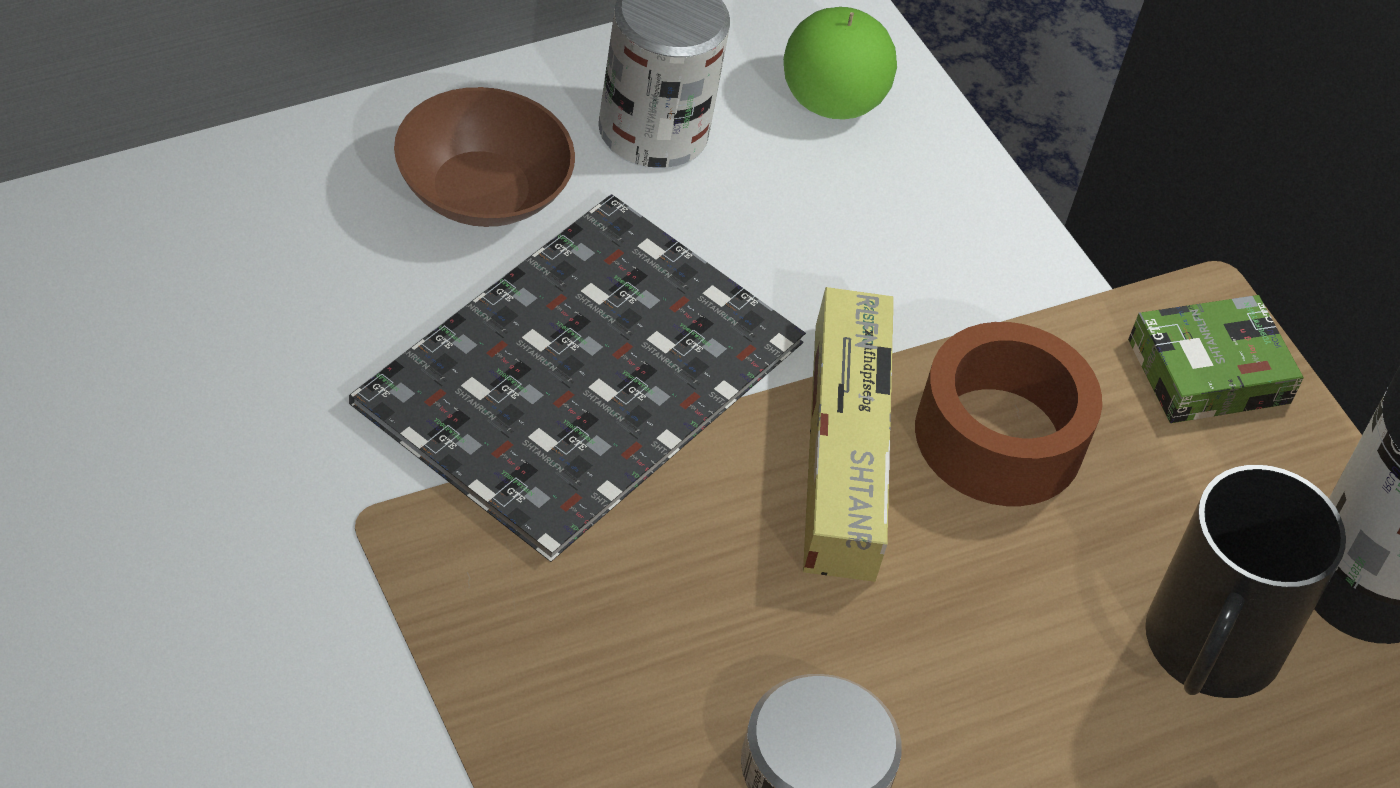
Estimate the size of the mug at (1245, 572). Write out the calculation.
Physical span: about 13.7 cm
Opposite edges: (1184, 684), (1299, 476)
Span in the image = sqrt((1299 - 1184)^2 + (684 - 476)^2) = 238 px
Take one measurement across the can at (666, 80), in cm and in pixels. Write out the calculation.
Physical span: about 7.2 cm
Opposite edges: (605, 72), (717, 88)
Span in the image = sqrt((717 - 605)^2 + (88 - 72)^2) = 113 px
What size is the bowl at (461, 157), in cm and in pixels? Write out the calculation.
Physical span: about 11.4 cm
Opposite edges: (395, 157), (574, 157)
Span in the image = 574 - 395 = 179 px
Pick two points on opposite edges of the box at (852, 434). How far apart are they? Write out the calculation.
Physical span: about 4.7 cm
Opposite edges: (810, 432), (889, 436)
Span in the image = sqrt((889 - 810)^2 + (436 - 432)^2) = 79 px
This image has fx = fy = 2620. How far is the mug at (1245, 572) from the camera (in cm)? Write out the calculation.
Depth = focal length * physical span / span in the image = 2620 * 13.7 / 238 = 150.8 cm
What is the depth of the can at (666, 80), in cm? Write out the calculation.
Depth = focal length * physical span / span in the image = 2620 * 7.2 / 113 = 166.9 cm
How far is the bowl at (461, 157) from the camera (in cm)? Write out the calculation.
Depth = focal length * physical span / span in the image = 2620 * 11.4 / 179 = 166.9 cm
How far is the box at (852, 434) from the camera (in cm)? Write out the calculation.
Depth = focal length * physical span / span in the image = 2620 * 4.7 / 79 = 155.9 cm
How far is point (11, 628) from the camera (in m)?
1.441
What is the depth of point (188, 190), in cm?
166.0
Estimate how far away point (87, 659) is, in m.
1.435
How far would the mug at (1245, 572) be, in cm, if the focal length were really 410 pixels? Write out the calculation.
Depth = focal length * physical span / span in the image = 410 * 13.7 / 238 = 23.6 cm
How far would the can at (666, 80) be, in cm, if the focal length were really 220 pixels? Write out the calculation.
Depth = focal length * physical span / span in the image = 220 * 7.2 / 113 = 14.0 cm
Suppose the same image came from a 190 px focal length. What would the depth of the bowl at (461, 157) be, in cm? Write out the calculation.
Depth = focal length * physical span / span in the image = 190 * 11.4 / 179 = 12.1 cm
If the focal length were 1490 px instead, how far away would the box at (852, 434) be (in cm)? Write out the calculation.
Depth = focal length * physical span / span in the image = 1490 * 4.7 / 79 = 88.6 cm
